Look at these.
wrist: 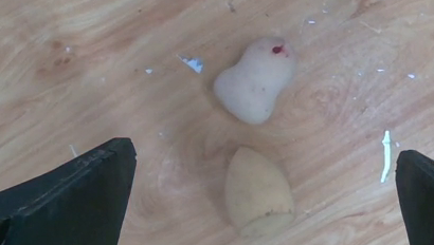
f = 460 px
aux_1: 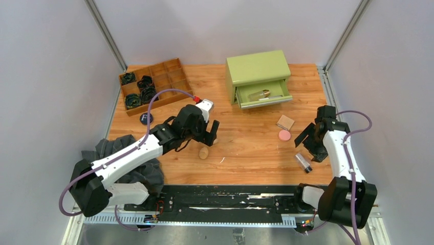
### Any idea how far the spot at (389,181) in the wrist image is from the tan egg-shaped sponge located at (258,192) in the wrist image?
3.8 inches.

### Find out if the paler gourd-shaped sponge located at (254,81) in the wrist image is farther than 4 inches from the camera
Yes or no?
Yes.

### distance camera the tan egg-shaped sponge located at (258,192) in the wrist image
10.1 inches.

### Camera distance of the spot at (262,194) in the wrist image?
10.1 inches.

